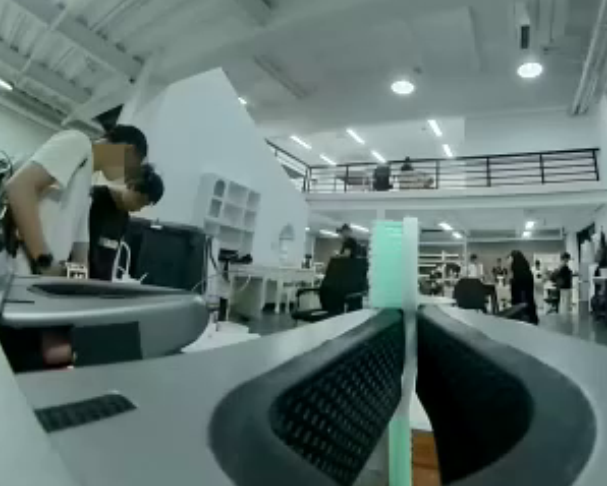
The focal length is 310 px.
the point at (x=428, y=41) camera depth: 4.83 m
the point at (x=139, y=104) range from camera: 2.70 m
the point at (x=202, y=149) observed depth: 4.10 m
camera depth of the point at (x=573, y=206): 4.64 m
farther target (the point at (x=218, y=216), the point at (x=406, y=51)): The point at (x=406, y=51)
